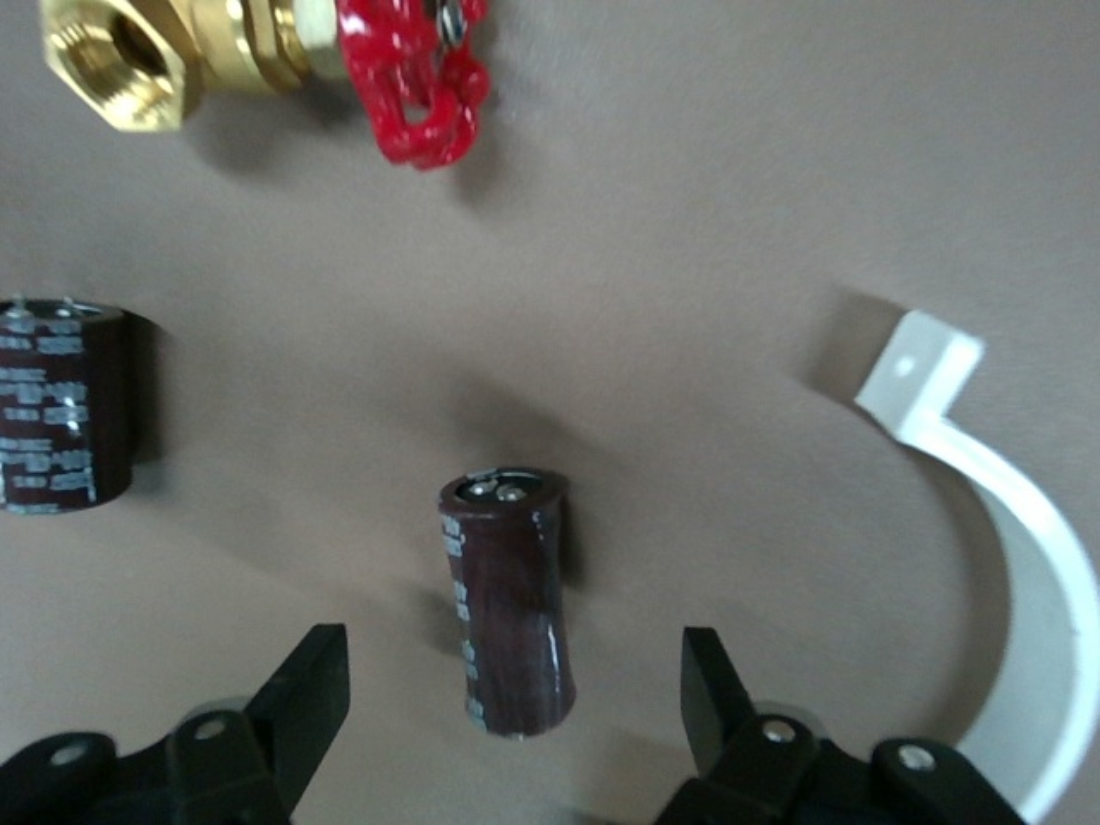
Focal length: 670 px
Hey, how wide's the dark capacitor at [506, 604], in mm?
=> roughly 26 mm
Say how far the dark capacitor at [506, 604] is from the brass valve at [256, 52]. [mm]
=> roughly 124 mm
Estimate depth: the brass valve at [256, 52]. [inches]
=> roughly 4.8 in
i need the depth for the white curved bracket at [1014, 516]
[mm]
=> roughly 149 mm
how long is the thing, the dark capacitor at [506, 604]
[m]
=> roughly 0.067 m
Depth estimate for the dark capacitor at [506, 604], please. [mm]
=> roughly 156 mm
